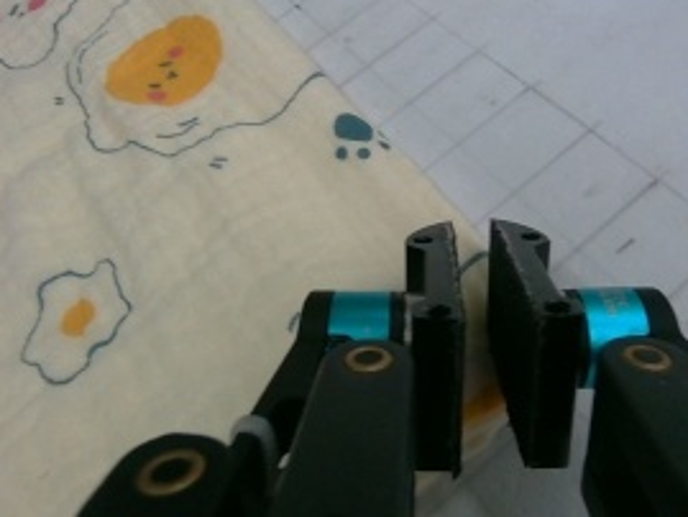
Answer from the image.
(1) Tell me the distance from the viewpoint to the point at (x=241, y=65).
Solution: About 16.8 cm.
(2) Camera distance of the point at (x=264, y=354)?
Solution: It's about 12.0 cm away.
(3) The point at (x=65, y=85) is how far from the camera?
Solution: Estimated at 19.0 cm.
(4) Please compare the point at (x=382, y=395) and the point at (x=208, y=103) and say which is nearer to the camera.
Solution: The point at (x=382, y=395), it seems.
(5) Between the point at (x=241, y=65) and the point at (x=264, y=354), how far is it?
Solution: I'd say 9.2 cm.
